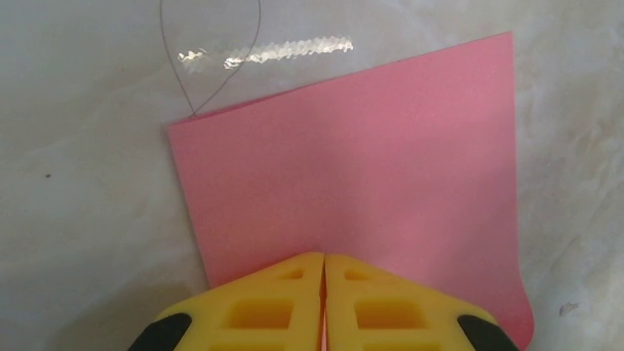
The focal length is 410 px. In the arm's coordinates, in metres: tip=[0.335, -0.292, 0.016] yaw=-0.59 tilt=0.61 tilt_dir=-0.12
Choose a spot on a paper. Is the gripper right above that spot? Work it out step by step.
Paper: pixel (382, 165)
Going straight down, the gripper lands at: (323, 271)
Offset right in the picture ≈ 0.015 m
Offset up in the picture ≈ 0.024 m
Picture right, in the arm's axes = (cos(yaw), sin(yaw)) = (cos(-0.59), sin(-0.59)) = (0.831, -0.556)
Picture up, in the arm's axes = (-sin(yaw), cos(yaw)) = (0.556, 0.831)
Move = offset right × picture right + offset up × picture up = 0.015 × (0.831, -0.556) + 0.024 × (0.556, 0.831) = (0.026, 0.012) m
Goal = tip + move = (0.335, -0.292) + (0.026, 0.012) = (0.361, -0.280) m
Length of the move = √(0.026² + 0.012²) = 0.029 m
Lined up (within 0.02 m)? 0.029 ≥ 0.02, so no
